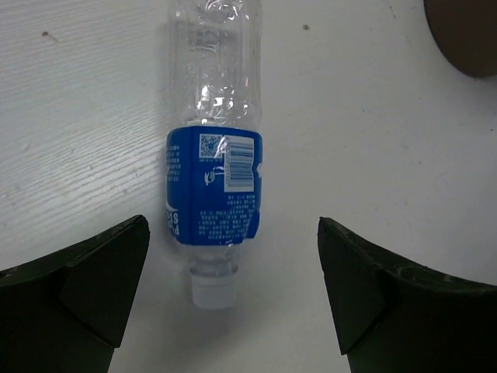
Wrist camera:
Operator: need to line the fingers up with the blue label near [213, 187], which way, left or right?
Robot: Left.
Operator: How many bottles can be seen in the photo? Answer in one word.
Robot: One
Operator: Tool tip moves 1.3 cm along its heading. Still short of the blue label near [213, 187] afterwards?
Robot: Yes.
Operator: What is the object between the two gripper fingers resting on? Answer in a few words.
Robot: A pale, flat surface
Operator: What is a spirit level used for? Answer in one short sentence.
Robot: It is used to check whether a surface is level or upright.
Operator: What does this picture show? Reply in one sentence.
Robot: A clear plastic bottle with a blue label and a white cap lies on a pale surface, with two dark gripper fingers reaching in from the lower corners.
